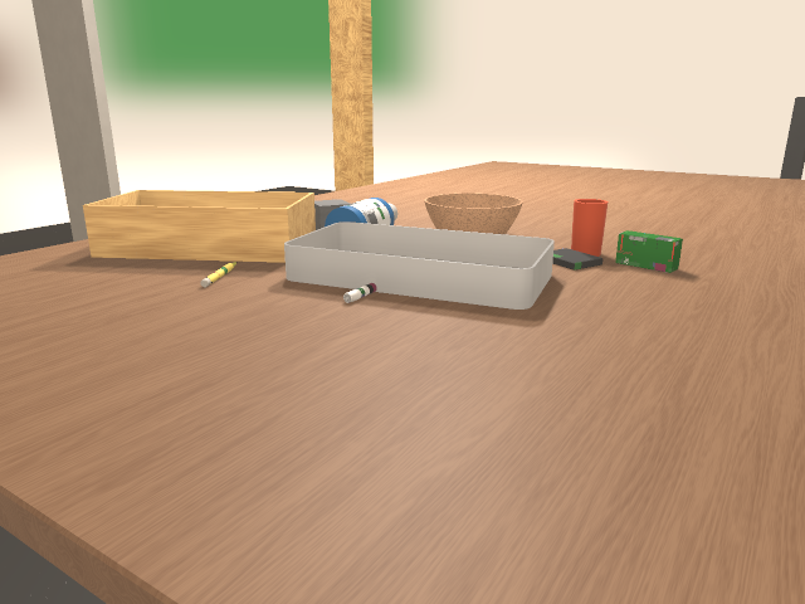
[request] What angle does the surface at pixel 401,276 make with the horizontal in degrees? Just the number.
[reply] 90
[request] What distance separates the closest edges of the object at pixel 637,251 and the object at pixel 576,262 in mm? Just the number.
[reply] 21
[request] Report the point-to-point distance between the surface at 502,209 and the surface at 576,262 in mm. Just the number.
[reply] 146
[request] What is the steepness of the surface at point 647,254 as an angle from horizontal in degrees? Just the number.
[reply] 90
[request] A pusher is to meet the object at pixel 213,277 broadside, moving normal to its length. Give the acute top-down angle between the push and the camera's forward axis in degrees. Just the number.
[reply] 82
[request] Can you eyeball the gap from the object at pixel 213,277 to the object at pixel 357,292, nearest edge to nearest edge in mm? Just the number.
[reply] 160
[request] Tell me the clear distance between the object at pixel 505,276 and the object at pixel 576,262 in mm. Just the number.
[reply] 35
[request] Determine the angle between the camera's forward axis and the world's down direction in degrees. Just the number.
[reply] 72
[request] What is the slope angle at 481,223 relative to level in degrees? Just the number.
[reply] 65
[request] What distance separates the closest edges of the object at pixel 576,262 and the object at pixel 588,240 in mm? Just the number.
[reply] 7
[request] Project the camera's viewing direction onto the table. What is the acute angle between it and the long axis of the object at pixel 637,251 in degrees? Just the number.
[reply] 47
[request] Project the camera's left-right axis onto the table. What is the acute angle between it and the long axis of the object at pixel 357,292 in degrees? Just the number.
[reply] 57
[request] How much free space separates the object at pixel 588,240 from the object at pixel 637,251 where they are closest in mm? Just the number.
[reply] 30
